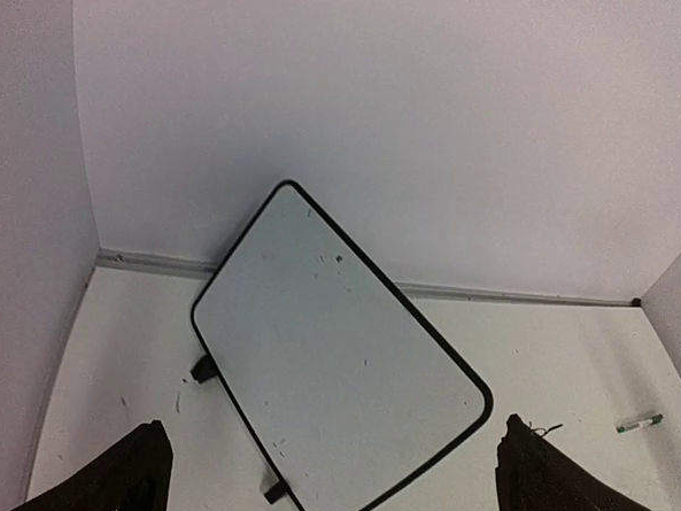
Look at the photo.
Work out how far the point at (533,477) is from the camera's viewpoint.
roughly 7.6 centimeters
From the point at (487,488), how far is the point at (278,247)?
roughly 37.5 centimeters
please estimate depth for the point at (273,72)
roughly 39.1 centimeters
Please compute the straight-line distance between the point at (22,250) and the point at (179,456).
roughly 27.2 centimeters
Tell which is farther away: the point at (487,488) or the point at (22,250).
the point at (487,488)
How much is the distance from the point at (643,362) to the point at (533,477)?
roughly 79.9 centimeters
